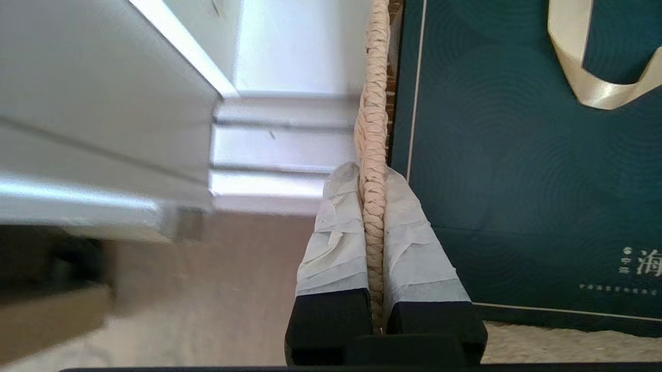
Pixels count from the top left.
In this photo, does the surface at column 165, row 307 lie less than 90 centimetres from the point the shot was taken from?
yes

depth of the surface at column 121, row 269 relative to the surface at column 276, row 63, how much more
[cm] Leave out the unit.
6.7

Is it the surface at column 108, row 328 or the surface at column 126, row 32 that's closer to the camera?
surface at column 126, row 32

The surface at column 39, row 80: more than 8 centimetres from the lens or not?
yes

Taking 10 centimetres as the threshold, is the surface at column 217, row 56 beyond it from the camera?
yes

Please estimate how far the surface at column 126, row 32 lies from the surface at column 217, row 56. [cm] Leave out the unit.
8.4

